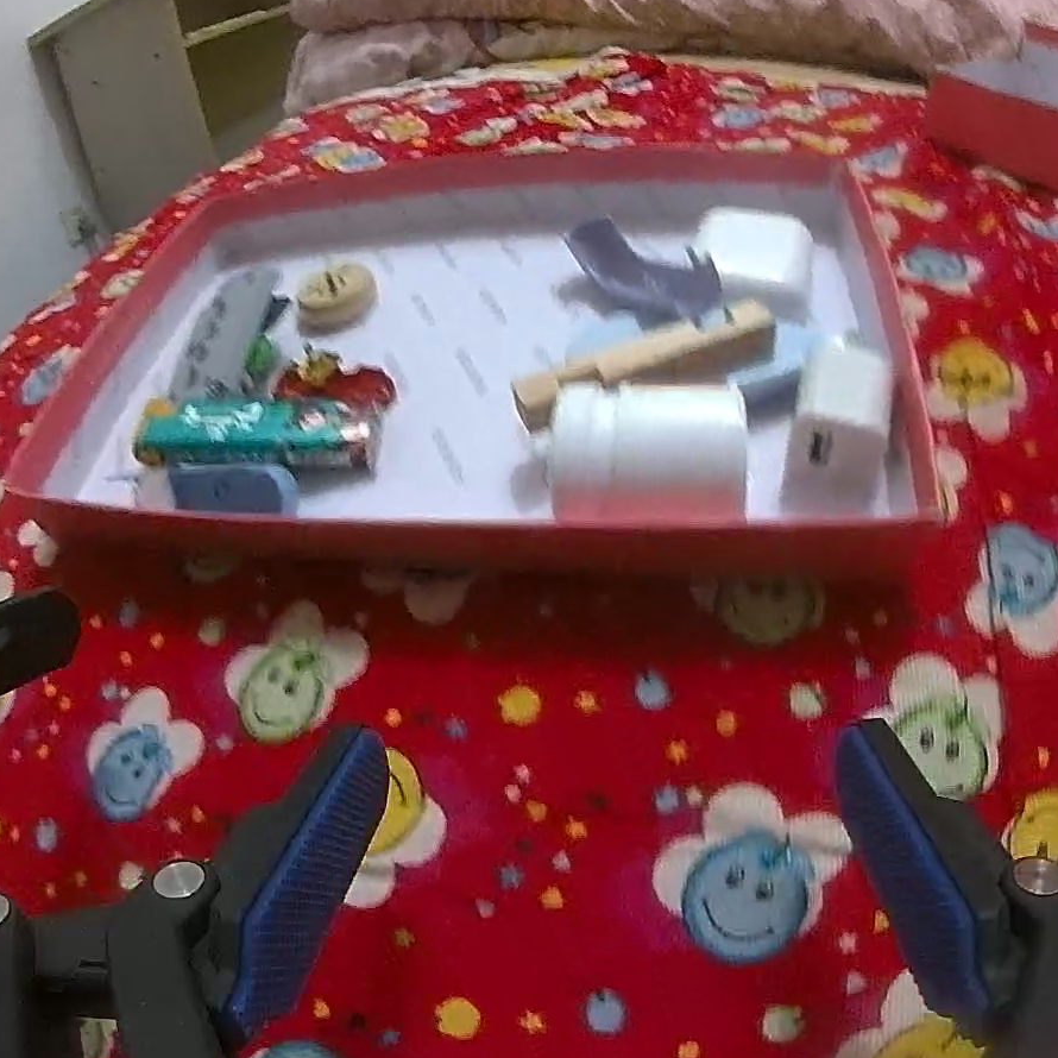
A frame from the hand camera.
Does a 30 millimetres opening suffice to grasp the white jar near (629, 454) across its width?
no
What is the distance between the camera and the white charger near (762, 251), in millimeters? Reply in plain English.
About 223 millimetres.
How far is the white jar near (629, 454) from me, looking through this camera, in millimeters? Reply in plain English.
Somewhere near 157 millimetres.
